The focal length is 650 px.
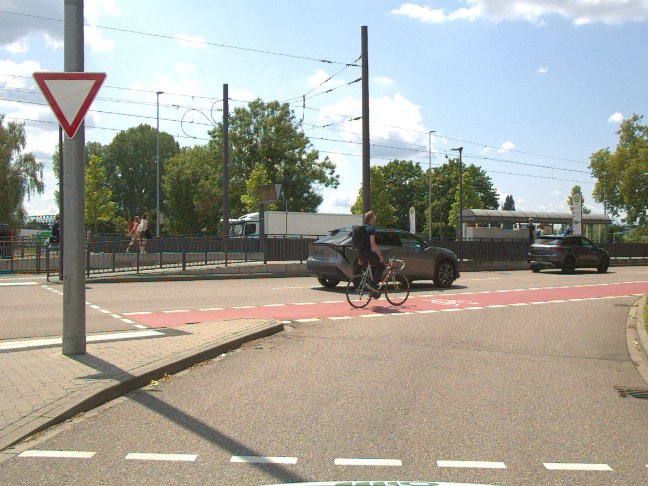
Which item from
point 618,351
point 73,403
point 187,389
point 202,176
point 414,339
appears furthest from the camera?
point 202,176

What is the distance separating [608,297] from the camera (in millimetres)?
15943

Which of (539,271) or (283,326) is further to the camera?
(539,271)

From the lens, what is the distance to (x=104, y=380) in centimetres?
653

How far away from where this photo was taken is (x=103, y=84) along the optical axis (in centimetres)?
764

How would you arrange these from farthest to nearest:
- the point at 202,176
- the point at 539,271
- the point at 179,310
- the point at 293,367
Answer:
the point at 202,176 → the point at 539,271 → the point at 179,310 → the point at 293,367

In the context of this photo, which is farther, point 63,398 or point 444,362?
point 444,362

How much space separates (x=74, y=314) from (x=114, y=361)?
4.86 metres

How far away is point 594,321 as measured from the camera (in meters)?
12.1

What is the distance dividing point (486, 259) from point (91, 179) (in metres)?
32.7

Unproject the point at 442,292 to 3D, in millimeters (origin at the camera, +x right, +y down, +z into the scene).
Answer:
(3105, 1231, 17008)

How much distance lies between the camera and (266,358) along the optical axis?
8225 millimetres

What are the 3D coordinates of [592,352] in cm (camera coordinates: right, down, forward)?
(370, 144, 887)

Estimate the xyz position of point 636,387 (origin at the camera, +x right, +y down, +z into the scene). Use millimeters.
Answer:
(3270, 1439, 6709)

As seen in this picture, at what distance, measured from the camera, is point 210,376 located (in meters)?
7.18

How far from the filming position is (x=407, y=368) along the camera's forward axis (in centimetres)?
768

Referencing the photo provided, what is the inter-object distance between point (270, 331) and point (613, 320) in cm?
644

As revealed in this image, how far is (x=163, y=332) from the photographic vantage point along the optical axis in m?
9.88

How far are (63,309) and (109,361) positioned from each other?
5738 millimetres

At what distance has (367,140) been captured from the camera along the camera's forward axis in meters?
24.9

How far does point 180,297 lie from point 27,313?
147 inches

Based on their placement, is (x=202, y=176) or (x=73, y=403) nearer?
(x=73, y=403)

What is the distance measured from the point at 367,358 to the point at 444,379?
1.40 m
